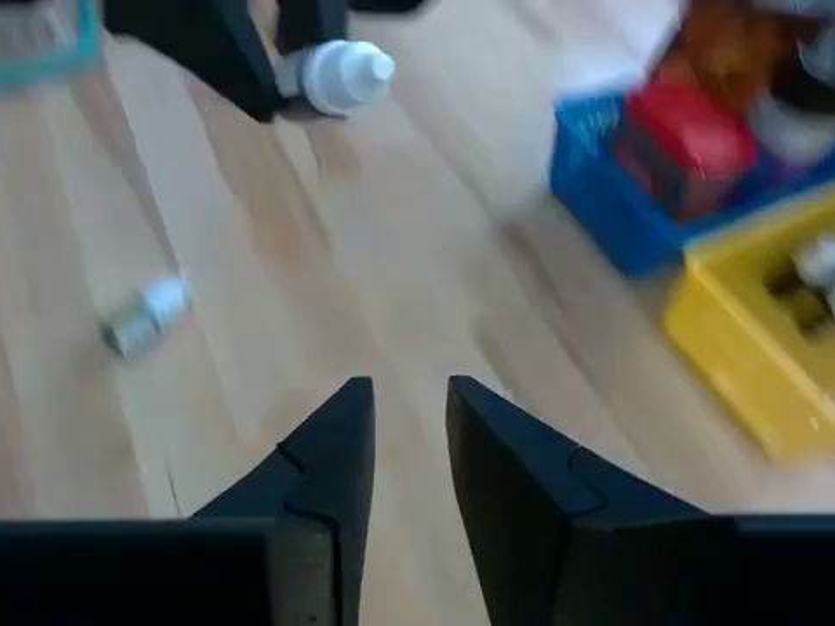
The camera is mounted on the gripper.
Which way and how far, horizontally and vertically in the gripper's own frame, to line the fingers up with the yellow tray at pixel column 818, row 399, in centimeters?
right by 18.1, then down by 6.4
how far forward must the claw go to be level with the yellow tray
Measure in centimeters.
11.5
